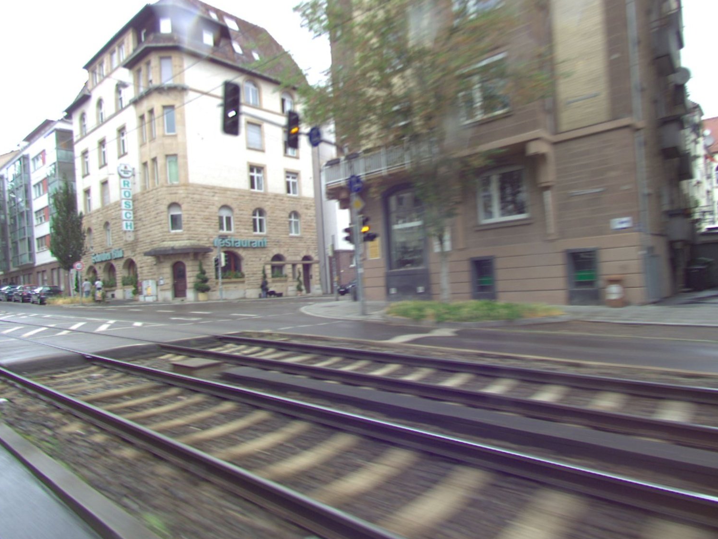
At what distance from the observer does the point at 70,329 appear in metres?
10.7

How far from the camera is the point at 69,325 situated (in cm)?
1144

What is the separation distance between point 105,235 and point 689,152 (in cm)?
3973

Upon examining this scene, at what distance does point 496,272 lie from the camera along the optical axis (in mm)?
16676

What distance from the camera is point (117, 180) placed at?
3648 cm

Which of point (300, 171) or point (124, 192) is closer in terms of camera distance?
point (124, 192)

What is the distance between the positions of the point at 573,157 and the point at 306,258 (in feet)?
93.3

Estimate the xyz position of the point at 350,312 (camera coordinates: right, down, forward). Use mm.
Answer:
(-260, 1234, 14093)

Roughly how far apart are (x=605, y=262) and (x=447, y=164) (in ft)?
18.1

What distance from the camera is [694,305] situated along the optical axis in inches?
460

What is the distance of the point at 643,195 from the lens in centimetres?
1450

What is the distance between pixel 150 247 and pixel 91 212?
429 inches

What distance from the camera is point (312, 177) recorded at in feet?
136

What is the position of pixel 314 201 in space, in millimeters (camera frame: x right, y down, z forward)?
(-3891, -5782, 41516)

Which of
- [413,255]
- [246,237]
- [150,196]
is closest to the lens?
[413,255]

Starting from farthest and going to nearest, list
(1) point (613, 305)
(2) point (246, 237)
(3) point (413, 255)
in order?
(2) point (246, 237)
(3) point (413, 255)
(1) point (613, 305)

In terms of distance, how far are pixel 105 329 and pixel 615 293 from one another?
531 inches

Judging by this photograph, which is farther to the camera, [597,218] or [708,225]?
[708,225]

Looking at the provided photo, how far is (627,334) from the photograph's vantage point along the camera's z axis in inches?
354

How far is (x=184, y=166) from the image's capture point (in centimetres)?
3220

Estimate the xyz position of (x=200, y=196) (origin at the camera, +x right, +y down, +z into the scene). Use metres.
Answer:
(-11.13, -4.99, 33.04)

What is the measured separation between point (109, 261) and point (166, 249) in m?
10.9

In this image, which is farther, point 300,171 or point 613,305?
point 300,171
